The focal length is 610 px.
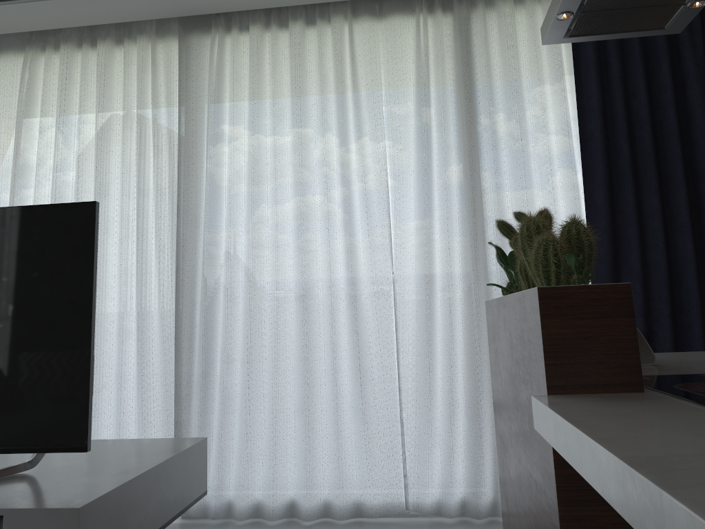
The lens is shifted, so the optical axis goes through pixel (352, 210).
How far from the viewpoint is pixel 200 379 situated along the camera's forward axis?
295 centimetres

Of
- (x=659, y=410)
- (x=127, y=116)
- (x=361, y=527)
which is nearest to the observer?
(x=659, y=410)

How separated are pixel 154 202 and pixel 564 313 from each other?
2504mm

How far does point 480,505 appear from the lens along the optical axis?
273cm

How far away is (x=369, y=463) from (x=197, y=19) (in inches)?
96.9

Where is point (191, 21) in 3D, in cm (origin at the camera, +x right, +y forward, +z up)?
(-89, 334, 104)

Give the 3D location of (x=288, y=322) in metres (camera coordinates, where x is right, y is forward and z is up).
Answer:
(-0.32, 3.03, -0.56)

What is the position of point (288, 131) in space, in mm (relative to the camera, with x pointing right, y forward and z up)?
(-341, 3217, 418)

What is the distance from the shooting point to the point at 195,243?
3150 millimetres

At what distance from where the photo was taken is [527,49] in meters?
3.13

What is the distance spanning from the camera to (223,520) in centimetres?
291

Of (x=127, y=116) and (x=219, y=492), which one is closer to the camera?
(x=219, y=492)

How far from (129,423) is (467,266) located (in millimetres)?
1855

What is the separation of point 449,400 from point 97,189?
2093mm

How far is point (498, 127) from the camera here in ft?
10.1

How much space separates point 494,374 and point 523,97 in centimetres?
158

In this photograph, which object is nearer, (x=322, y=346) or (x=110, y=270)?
(x=322, y=346)

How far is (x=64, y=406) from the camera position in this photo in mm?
1696

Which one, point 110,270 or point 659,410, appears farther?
point 110,270

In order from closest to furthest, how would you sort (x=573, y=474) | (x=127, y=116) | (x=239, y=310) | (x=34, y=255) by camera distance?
(x=573, y=474), (x=34, y=255), (x=239, y=310), (x=127, y=116)

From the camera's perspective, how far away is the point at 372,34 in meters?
3.21

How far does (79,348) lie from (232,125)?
170 cm

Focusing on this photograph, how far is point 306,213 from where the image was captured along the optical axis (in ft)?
10.0
